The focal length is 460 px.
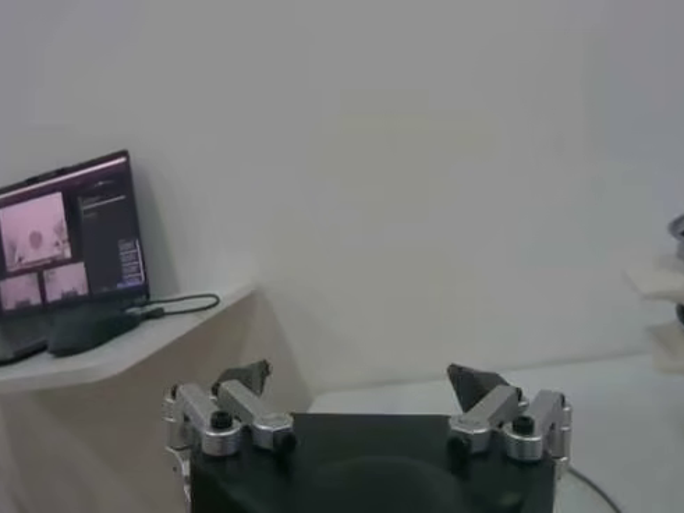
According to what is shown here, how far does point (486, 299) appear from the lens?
2.218 ft

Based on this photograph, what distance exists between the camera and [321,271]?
737 mm

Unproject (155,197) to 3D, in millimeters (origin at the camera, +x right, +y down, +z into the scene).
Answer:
(-326, -103, 798)

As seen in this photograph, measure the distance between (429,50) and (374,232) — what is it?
271 mm

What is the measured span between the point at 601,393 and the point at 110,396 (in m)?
0.83

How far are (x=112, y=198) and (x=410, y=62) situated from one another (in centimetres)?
54.0

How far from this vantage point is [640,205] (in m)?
0.61

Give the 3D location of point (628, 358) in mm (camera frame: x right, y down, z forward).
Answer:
(391, 139, 618)

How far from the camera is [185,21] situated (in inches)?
29.13

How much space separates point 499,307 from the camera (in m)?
0.67

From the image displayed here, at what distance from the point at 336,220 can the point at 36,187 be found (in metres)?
0.56

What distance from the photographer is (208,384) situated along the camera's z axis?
0.82m

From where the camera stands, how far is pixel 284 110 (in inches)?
28.24

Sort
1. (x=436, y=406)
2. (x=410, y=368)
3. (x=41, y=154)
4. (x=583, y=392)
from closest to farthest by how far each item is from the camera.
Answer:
(x=583, y=392), (x=436, y=406), (x=410, y=368), (x=41, y=154)

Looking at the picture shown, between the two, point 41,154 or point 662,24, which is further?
point 41,154

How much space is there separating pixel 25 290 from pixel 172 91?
1.530 feet

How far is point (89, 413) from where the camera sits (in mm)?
893

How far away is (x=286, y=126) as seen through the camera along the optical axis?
2.363 feet

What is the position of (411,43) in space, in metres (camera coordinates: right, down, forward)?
(0.100, -0.304, 0.655)

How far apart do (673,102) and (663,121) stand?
0.03 metres

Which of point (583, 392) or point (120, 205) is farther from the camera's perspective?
point (120, 205)

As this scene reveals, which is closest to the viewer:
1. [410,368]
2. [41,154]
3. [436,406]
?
[436,406]

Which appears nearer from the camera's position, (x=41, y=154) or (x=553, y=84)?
(x=553, y=84)
